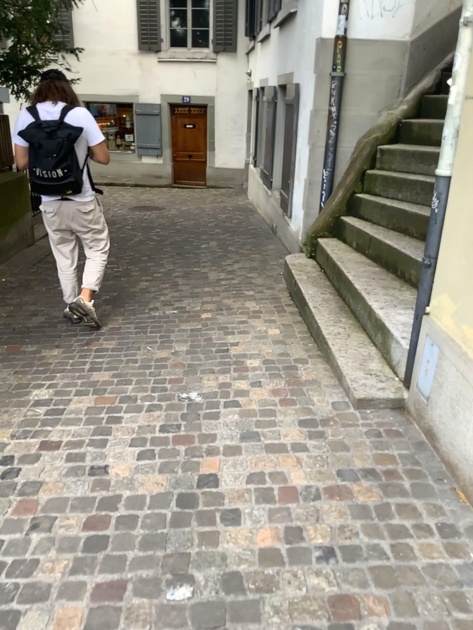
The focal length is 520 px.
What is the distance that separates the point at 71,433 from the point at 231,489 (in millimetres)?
896

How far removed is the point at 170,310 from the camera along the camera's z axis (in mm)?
4203

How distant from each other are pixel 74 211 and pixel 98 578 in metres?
2.58

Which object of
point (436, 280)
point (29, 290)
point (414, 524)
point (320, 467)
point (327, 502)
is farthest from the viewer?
point (29, 290)

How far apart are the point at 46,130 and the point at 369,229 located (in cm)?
261

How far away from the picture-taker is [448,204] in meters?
2.24

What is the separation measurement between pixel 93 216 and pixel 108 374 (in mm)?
1229

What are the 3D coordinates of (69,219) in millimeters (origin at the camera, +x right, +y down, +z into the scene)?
(-1164, -623, 3648)

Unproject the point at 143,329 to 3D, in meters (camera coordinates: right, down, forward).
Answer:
(-0.68, 0.16, 3.81)

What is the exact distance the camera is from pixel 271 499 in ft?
6.68

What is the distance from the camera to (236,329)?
376 centimetres

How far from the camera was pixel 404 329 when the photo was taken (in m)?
2.92

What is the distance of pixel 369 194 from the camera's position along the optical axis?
4680mm

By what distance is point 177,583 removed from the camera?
1.67m

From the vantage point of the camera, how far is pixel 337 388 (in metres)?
2.88

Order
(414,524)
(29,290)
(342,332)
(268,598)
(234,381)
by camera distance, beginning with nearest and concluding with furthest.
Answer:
(268,598), (414,524), (234,381), (342,332), (29,290)

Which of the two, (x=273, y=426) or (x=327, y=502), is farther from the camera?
(x=273, y=426)

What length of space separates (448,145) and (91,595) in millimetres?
2195

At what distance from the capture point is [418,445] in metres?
2.34

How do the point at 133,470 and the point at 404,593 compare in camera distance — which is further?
the point at 133,470

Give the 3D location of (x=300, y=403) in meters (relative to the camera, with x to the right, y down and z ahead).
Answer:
(0.34, 0.50, 2.74)

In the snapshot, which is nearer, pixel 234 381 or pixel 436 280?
pixel 436 280

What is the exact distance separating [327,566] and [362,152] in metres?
3.88
